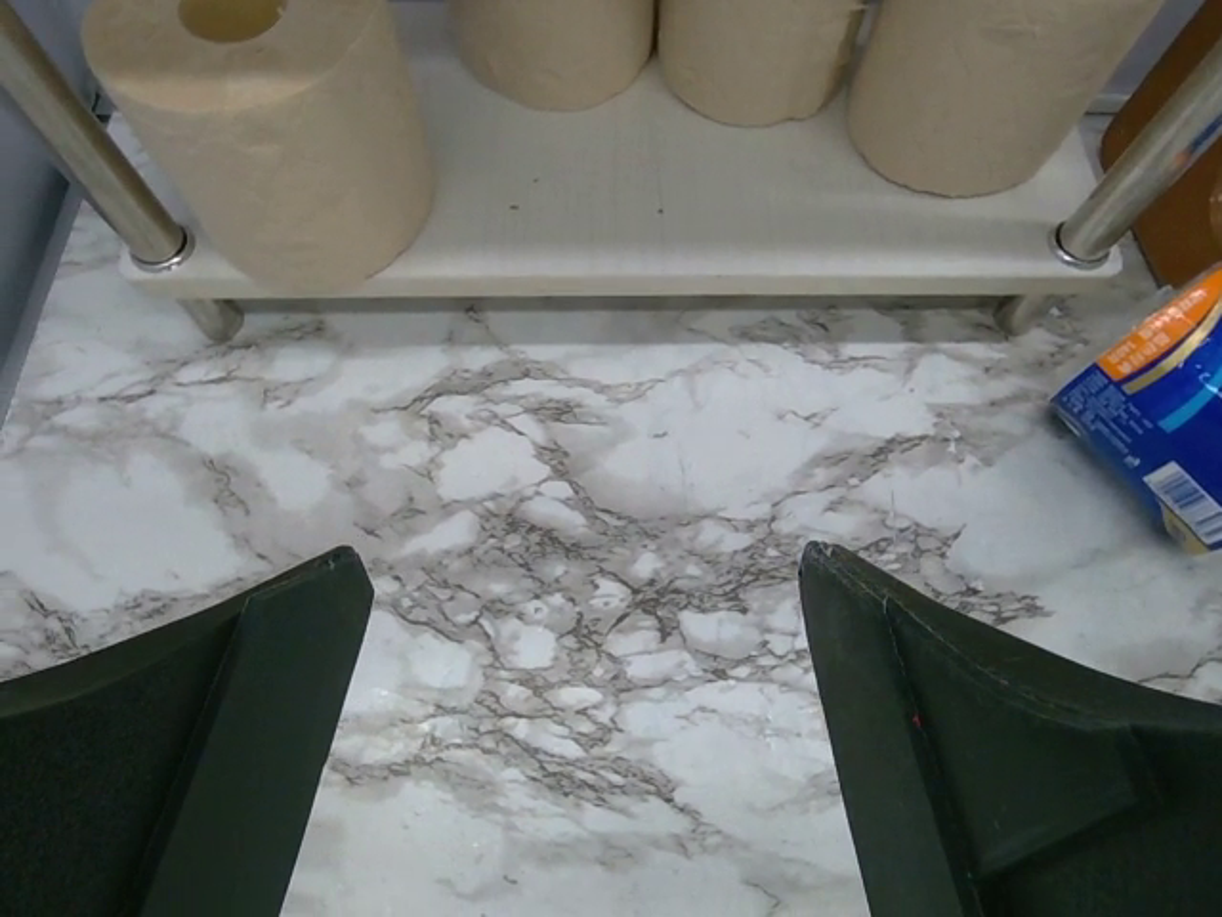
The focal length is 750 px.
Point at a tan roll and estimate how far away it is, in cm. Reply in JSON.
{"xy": [273, 106], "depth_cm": 26.5}
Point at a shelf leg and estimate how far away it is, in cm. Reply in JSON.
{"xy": [86, 153], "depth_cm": 30.1}
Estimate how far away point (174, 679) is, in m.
0.084
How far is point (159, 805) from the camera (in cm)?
8.1
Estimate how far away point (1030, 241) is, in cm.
37.8
